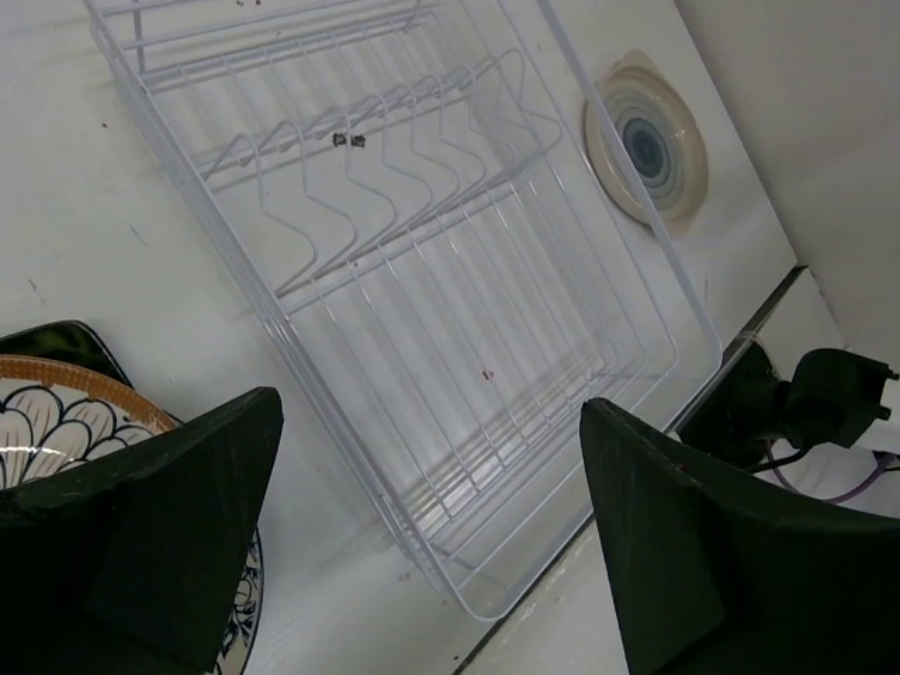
Prompt: What lateral correction lines the TCP up with the dark square plate @ 63,339?
[A] right: 8.0 inches
[B] left: 8.0 inches
Response: B

Prompt: The dark square plate @ 63,339: how far in front of the fingers, along the direction the hand points?
[A] 4.1 inches
[B] 2.3 inches
[C] 1.3 inches
Response: A

